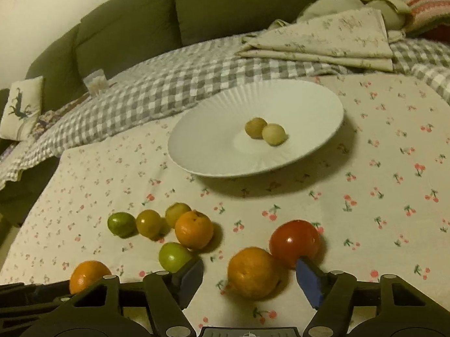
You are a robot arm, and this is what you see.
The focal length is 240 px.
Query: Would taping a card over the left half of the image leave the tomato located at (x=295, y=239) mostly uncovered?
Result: yes
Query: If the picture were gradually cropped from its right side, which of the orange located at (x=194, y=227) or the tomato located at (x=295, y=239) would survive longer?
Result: the orange
